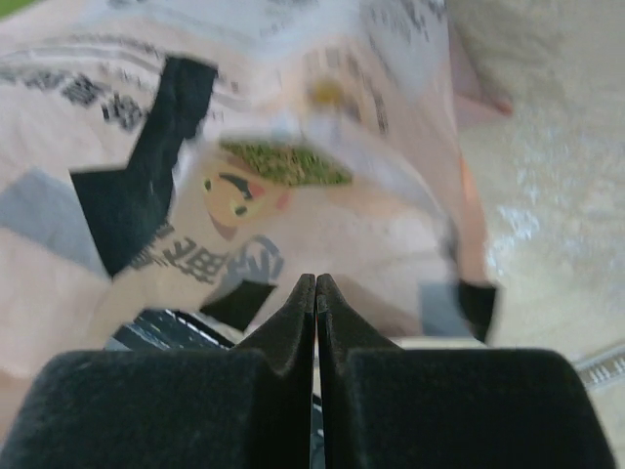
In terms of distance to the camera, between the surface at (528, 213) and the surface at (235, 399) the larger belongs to the surface at (528, 213).
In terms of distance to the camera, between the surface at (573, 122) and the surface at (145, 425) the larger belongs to the surface at (573, 122).
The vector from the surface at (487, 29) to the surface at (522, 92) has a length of 4.5 cm.
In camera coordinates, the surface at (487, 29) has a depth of 23.6 cm.
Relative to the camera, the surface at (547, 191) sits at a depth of 26.1 cm.
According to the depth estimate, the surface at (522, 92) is 24.3 cm from the camera.
